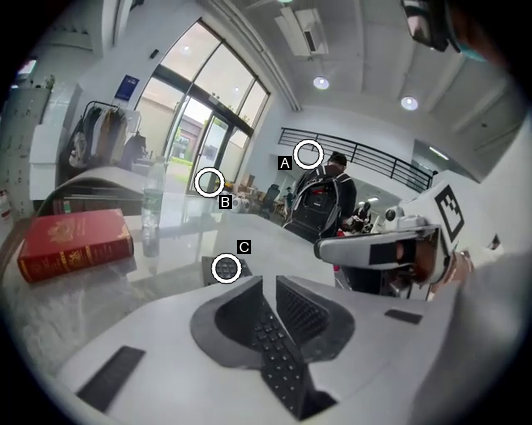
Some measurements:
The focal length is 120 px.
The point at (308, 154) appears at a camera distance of 4.30 metres.
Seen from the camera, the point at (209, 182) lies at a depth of 3.58 metres.
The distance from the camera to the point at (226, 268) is 0.28 metres.
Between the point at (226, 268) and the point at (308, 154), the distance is 4.93 metres.
